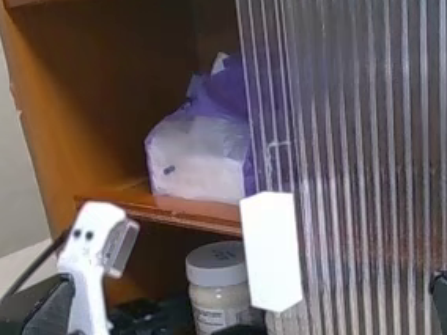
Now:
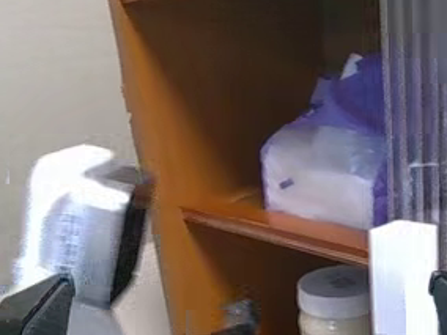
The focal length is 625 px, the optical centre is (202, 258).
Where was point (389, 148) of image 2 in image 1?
[251, 131]
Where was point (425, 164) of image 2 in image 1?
[281, 143]
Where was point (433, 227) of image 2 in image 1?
[290, 195]
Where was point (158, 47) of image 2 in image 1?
[42, 49]
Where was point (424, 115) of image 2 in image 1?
[277, 103]
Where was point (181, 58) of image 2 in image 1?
[65, 59]
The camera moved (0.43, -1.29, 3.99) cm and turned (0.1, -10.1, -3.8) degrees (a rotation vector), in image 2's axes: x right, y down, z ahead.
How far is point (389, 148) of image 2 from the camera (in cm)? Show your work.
Same point in image 1: (251, 131)
Lens distortion: small
With the camera's turn undone = (251, 131) rotated by (-0.1, 10.1, 3.8) degrees = (373, 136)
Shift in x = 373 - 389 = -16 px
Pixels from centre = 373 - 202 = 171 px
Depth = (focal length × move right - pixels from centre × move ahead) / shift = (625 × 0.43 - 171 × 3.99) / (-16) = (268.75 - 682.29) / (-16) = -413.54 / (-16) = 25.8 cm
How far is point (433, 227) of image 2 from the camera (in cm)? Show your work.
Same point in image 1: (290, 195)
Lens distortion: small
With the camera's turn undone = (290, 195) rotated by (-0.1, 10.1, 3.8) degrees = (411, 203)
Shift in y = 203 - 227 = -24 px
Pixels from centre = 203 - 258 = -55 px
Depth = (focal length × move down - pixels from centre × move ahead) / shift = (625 × (-1.29) - (-55) × 3.99) / (-24) = (-806.25 - (-219.45)) / (-24) = -586.8 / (-24) = 24.4 cm
